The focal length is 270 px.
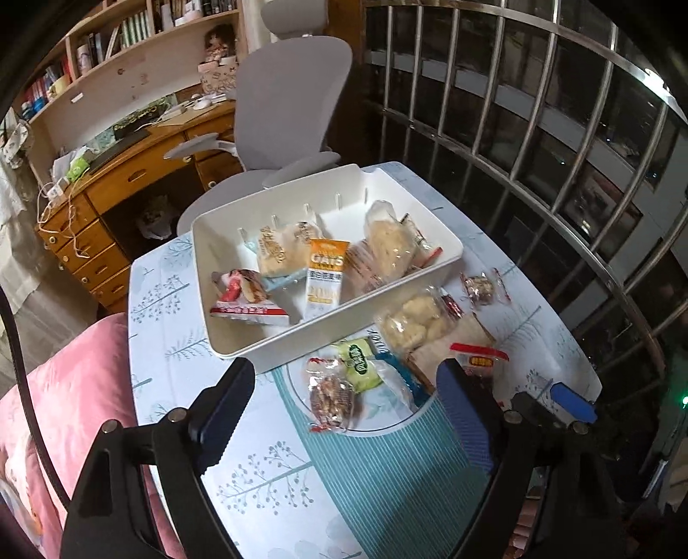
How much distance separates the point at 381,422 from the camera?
10.89 inches

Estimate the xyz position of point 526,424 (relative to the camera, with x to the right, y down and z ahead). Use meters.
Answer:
(0.061, 0.044, 0.064)

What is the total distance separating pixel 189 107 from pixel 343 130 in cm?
78.2

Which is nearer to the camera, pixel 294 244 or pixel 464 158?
pixel 294 244

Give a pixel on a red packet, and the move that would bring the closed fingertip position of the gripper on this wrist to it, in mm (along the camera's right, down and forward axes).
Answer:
[241,296], offset (-119, -28, 170)

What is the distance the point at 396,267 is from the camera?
0.956 feet

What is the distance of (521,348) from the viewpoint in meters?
0.316

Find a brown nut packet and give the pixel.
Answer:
(331, 400)

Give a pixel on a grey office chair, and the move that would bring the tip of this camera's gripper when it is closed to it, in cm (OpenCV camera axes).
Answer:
[292, 120], offset (-14.8, -54.8, 53.8)

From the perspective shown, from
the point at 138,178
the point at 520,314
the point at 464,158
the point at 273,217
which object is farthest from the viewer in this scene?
the point at 138,178

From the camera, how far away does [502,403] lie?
274 mm

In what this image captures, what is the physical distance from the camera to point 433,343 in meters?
0.310

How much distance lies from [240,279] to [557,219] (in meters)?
0.587

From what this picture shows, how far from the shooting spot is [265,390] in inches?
11.81

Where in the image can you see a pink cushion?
(64,387)

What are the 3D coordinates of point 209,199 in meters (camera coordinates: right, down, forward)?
(-0.481, -0.332, 0.838)

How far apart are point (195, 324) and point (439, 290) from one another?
363mm

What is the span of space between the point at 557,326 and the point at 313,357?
39.9 cm

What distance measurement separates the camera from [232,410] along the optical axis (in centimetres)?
8.6

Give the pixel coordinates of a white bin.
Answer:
(224, 336)

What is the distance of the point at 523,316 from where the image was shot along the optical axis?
346 mm

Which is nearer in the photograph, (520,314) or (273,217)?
(520,314)

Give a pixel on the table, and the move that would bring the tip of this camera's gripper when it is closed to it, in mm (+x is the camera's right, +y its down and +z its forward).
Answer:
(171,310), offset (-276, -3, 235)
